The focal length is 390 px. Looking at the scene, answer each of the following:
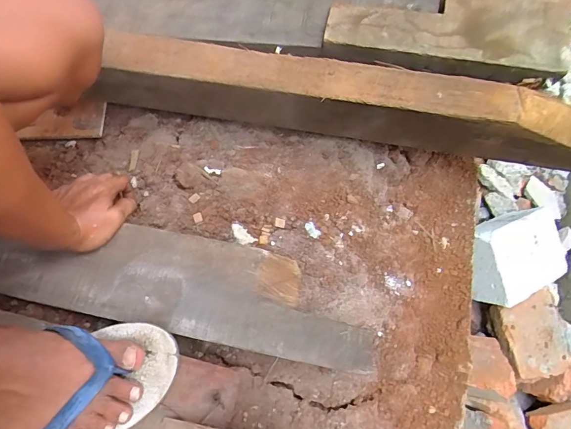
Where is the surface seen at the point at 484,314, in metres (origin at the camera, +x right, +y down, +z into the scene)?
(0.434, 0.218, 0.880)

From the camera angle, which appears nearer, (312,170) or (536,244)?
(312,170)

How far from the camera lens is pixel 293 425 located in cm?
51.6

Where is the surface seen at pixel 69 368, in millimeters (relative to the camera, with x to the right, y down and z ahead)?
(-206, 146, 366)

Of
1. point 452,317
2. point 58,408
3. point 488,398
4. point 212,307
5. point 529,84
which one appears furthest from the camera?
point 488,398

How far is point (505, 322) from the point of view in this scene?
2.610ft

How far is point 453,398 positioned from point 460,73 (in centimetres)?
46.0

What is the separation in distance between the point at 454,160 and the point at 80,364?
674 millimetres

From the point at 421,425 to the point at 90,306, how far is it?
467 millimetres

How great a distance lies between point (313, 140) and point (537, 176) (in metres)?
0.71

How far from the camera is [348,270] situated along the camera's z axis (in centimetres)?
59.9

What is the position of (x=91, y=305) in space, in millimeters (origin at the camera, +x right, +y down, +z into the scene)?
(-229, 107, 452)

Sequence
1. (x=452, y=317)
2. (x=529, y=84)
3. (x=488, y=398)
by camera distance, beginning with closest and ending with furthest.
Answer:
(x=529, y=84) → (x=452, y=317) → (x=488, y=398)

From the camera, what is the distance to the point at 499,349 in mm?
786

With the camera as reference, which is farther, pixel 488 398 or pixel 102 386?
pixel 488 398

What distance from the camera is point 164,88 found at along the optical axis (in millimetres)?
580

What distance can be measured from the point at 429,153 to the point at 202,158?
1.338ft

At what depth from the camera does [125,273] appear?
46.5 centimetres

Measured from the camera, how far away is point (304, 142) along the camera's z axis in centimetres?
68.1

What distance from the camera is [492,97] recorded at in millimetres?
528

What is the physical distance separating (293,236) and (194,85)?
26.8cm

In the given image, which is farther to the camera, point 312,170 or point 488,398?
point 488,398

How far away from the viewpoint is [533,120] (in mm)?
531
